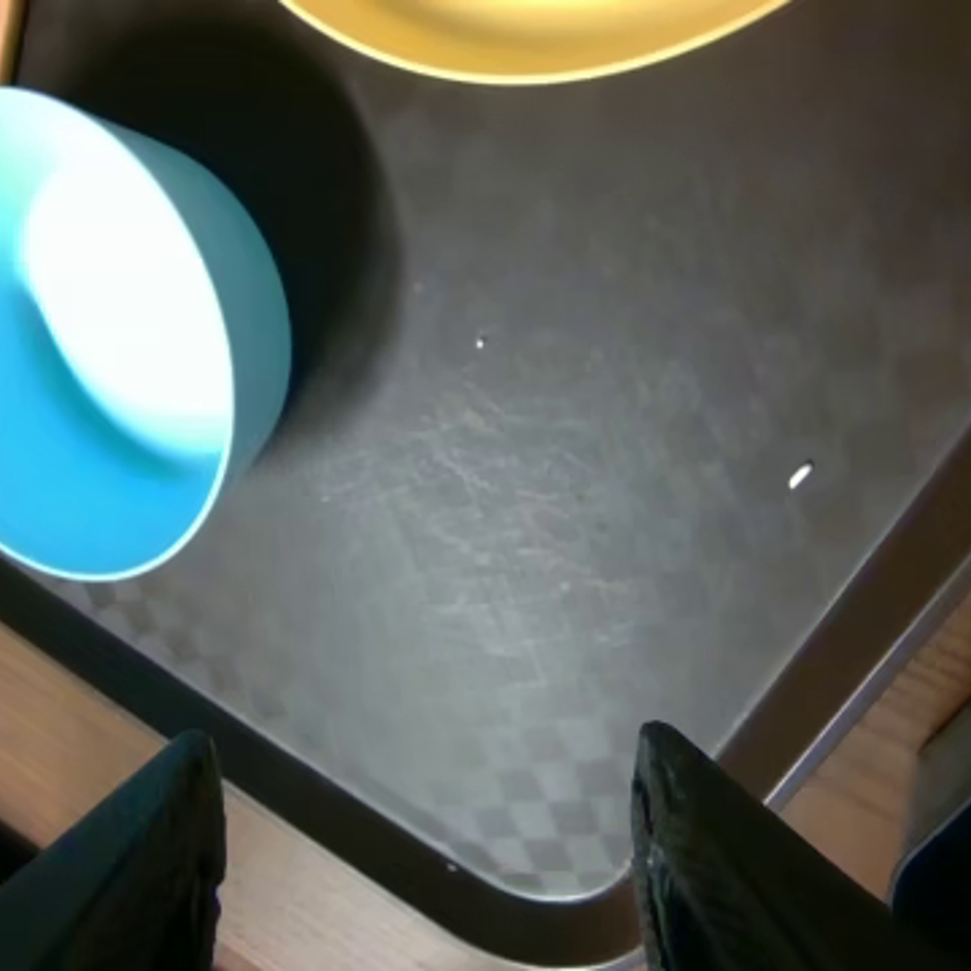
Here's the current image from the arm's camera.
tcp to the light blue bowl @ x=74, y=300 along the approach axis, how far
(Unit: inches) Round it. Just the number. 7
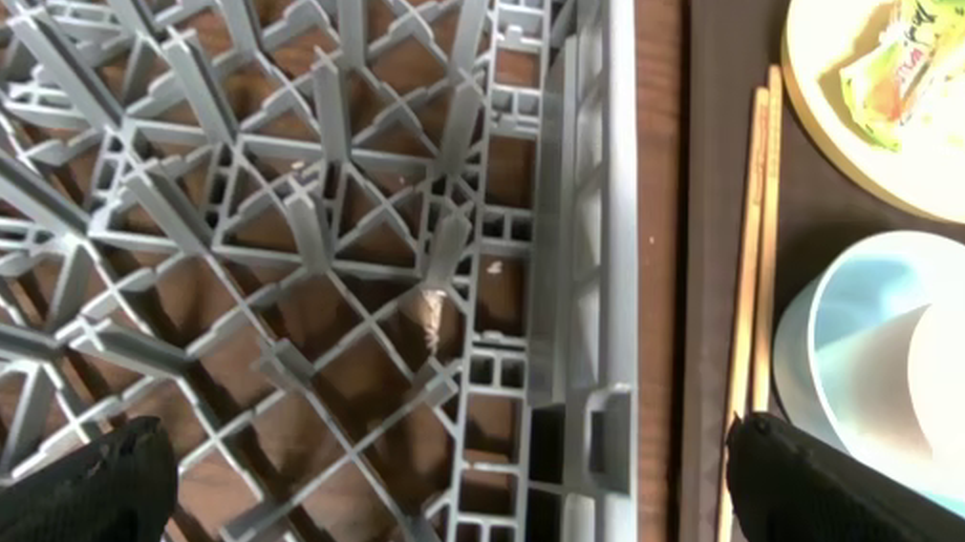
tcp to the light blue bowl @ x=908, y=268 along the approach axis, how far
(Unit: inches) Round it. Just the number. 7
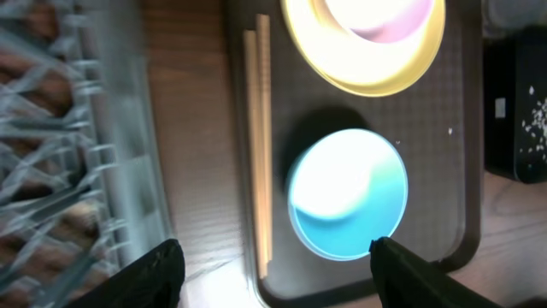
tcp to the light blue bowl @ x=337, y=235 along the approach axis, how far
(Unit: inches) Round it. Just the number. 6
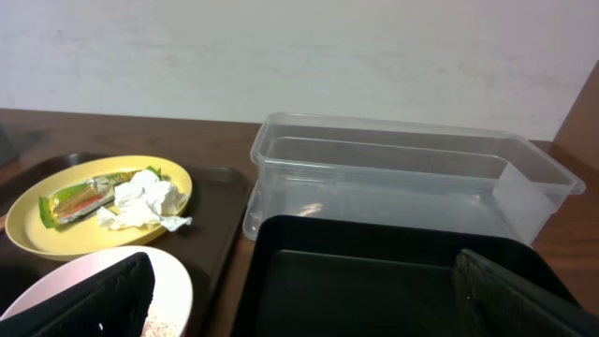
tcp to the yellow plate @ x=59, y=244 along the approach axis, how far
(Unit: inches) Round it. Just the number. 7
